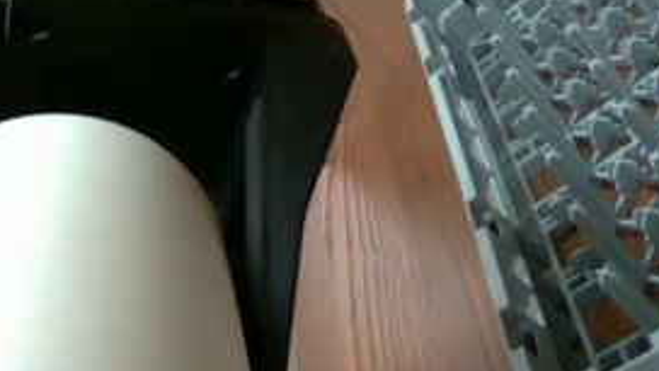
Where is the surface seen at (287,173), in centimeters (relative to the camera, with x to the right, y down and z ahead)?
(-0.8, -0.2, 14.1)

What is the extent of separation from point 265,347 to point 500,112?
1.888ft

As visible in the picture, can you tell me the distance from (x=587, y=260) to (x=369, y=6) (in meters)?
0.425

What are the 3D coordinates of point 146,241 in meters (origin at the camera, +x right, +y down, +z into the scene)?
(-0.025, 0.007, 0.104)

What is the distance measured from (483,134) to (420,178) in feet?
0.456

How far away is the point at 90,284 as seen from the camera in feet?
0.287

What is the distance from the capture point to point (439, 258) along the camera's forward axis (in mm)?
666

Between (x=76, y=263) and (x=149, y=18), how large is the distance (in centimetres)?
8.0

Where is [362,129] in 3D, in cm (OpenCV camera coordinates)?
(3.5, -6.3, 88.2)

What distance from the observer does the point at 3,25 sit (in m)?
0.157

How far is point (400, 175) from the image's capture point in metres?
0.777

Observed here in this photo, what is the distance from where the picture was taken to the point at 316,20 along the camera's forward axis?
0.537 ft

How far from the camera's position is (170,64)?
0.164m

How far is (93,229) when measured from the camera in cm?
9.9

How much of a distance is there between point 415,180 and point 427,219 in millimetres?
57

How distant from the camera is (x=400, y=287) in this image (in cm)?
67.8

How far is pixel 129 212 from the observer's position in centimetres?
10.9

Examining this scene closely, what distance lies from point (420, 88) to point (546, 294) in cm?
39.2
